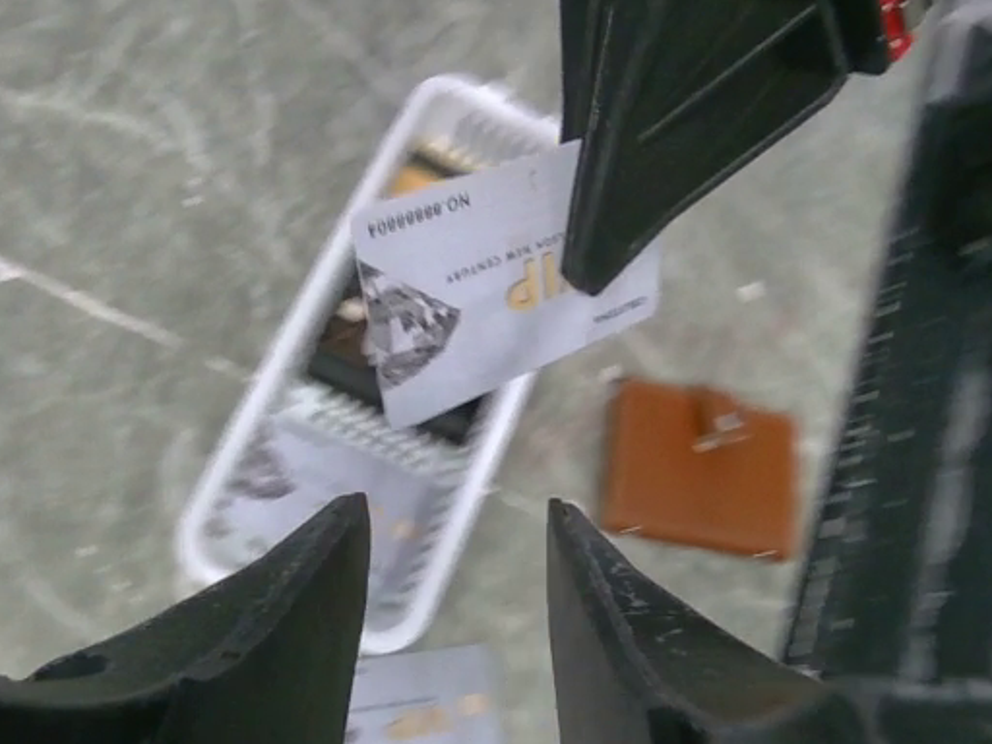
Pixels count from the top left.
Operator: Estimate the distance from the camera to the thin rectangular grey-white card.
Robot: ~7.7 in
Operator: How long is a straight line from the fingertips to the white basket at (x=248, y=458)?
Robot: ~9.7 in
Operator: Can you tell me the distance from the gripper's fingers to the brown card holder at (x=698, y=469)?
Robot: ~11.8 in
